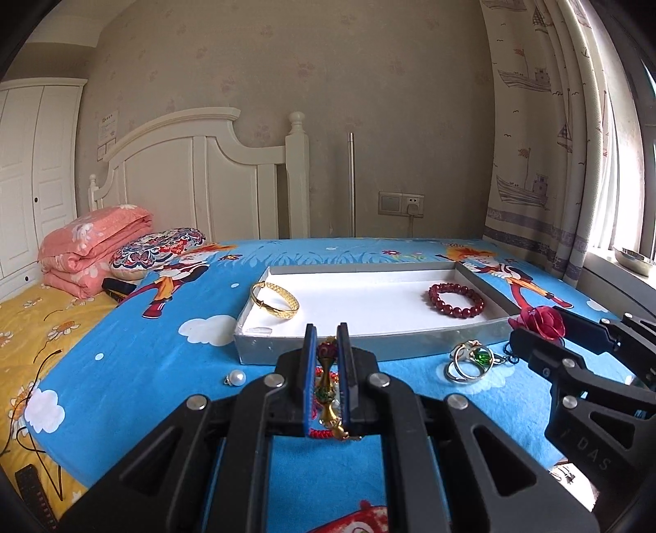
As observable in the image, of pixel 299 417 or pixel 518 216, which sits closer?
pixel 299 417

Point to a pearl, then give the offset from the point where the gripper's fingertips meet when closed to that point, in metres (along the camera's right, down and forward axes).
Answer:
(236,377), offset (-0.072, 0.050, 0.048)

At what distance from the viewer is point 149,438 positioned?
1.68 inches

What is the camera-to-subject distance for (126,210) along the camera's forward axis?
87.9cm

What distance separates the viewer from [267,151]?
2.814 feet

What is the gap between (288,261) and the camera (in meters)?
0.47

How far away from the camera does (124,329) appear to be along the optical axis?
0.24 meters

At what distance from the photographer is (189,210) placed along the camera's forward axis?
996 millimetres

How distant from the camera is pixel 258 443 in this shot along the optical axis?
0.154 ft

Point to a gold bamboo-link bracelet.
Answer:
(326,377)

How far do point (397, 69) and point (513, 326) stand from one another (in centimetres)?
100.9

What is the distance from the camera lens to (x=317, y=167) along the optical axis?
90.2 centimetres

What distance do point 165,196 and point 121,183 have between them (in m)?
0.41

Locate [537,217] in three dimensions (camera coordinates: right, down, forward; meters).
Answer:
(0.582, -0.146, 0.508)

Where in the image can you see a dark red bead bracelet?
[478, 306]

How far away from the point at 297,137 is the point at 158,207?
76.9 centimetres

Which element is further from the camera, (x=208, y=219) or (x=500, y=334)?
(x=208, y=219)

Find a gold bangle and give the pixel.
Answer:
(291, 306)

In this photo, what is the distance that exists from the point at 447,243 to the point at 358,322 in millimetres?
439

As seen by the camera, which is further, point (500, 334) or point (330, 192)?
point (330, 192)

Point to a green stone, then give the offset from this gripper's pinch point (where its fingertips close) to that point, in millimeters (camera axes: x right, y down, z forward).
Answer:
(483, 358), offset (144, 47, 60)

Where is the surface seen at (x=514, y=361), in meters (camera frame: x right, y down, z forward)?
(0.182, 0.089, 0.185)
